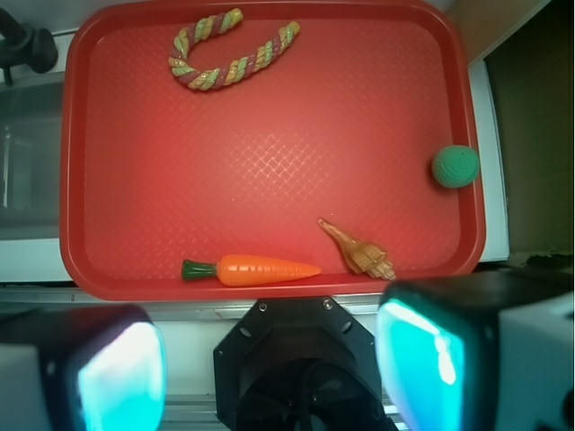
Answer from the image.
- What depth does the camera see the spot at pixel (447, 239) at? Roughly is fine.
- about 29 centimeters
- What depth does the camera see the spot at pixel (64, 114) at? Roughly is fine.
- about 27 centimeters
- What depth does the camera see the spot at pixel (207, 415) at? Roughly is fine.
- about 27 centimeters
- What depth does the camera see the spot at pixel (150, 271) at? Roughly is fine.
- about 28 centimeters
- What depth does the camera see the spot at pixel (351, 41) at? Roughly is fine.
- about 30 centimeters
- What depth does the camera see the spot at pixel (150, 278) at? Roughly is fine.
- about 28 centimeters
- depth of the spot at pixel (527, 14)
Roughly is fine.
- about 21 centimeters
